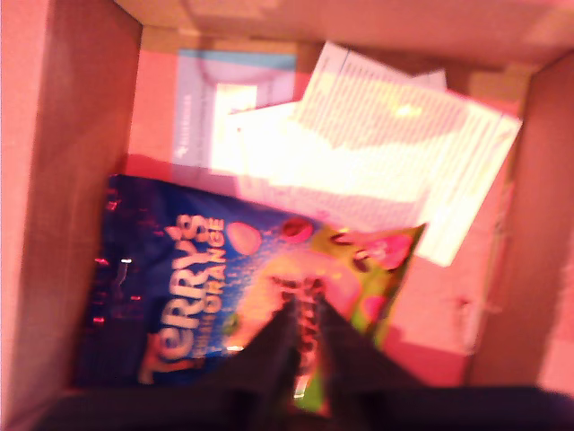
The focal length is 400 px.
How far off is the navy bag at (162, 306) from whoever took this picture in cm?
19.7 centimetres.
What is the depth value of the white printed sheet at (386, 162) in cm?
About 19.9 centimetres from the camera.
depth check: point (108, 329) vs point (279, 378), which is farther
Farther: point (108, 329)
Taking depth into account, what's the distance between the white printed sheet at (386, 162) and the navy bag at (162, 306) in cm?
About 12.9 centimetres, straight-line.
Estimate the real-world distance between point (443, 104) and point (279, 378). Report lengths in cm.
It comes to 15.6 centimetres.
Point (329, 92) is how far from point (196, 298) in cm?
It's about 11.9 centimetres.
